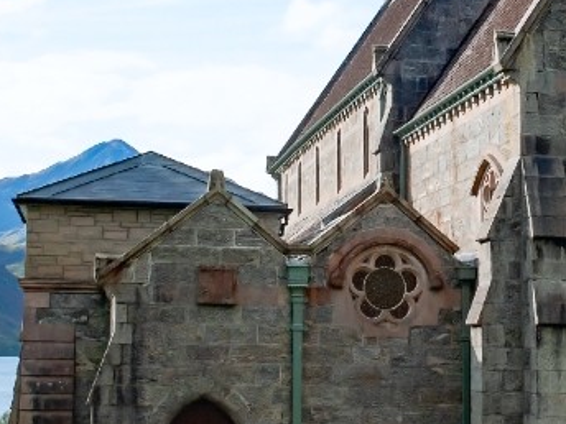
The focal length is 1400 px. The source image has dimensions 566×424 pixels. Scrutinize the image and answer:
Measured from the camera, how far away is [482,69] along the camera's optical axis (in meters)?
21.2

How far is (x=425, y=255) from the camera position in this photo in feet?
69.4

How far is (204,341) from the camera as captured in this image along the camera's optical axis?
20.7 meters

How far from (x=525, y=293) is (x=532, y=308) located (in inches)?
16.8

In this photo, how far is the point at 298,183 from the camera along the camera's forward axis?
3911cm

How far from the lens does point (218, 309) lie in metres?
20.8

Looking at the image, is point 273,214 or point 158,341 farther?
point 273,214

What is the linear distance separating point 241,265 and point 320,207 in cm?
1310

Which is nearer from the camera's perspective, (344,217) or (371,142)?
(344,217)

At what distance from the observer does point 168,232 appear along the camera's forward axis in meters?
20.6

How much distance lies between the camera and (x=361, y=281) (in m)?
21.2

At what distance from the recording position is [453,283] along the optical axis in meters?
21.3

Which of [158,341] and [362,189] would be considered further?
[362,189]

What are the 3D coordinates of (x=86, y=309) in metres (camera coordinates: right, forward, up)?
(-3.27, 24.53, -1.63)

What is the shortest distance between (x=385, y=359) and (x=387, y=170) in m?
6.79

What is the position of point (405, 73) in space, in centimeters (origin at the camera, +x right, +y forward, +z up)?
(238, 2718, 270)

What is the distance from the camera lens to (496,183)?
69.3 feet

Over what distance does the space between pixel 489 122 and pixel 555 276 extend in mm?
3349

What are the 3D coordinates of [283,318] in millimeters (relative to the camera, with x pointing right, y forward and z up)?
(36, 20896, -1547)

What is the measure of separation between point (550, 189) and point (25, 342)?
1001 cm

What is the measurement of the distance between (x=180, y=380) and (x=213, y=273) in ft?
5.19
